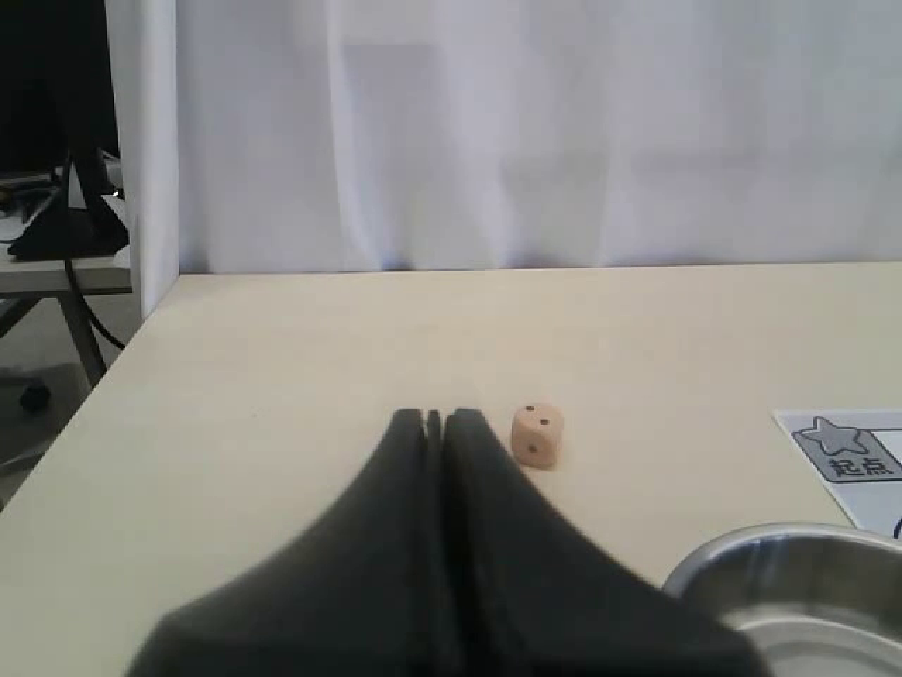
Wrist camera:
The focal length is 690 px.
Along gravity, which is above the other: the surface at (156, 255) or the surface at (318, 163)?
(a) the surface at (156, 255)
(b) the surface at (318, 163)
(b) the surface at (318, 163)
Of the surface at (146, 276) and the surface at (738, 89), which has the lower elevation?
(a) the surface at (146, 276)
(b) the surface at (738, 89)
(a) the surface at (146, 276)
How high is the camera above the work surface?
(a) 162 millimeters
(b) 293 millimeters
(b) 293 millimeters
